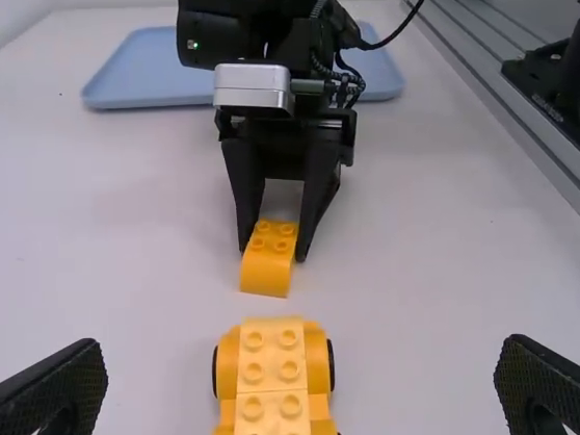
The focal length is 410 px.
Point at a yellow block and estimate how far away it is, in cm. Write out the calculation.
Location: (266, 267)
Edges: (263, 295), (273, 220)
Size in pixels = sqrt((273 - 263)^2 + (295 - 220)^2) = 76 px
Physical size ≈ 5.2 cm
Distance = focal length * physical size / size in pixels = 410 * 5.2 / 76 = 28.1 cm
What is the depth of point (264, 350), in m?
0.19
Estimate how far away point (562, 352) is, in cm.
23.2
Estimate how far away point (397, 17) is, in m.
0.71
